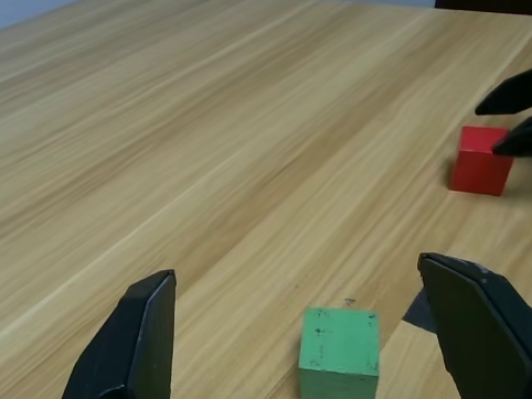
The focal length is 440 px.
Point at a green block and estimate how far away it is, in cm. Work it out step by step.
Pixel: (339, 357)
Edges: (298, 355), (380, 362)
Apparent span = √((380 − 298)² + (362 − 355)²) = 82 px
Real span ≈ 4.2 cm
Distance = focal length × real span / apparent span = 440 × 4.2 / 82 = 22.5 cm
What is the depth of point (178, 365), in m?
0.278
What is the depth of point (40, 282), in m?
0.336
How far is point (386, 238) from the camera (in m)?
0.342
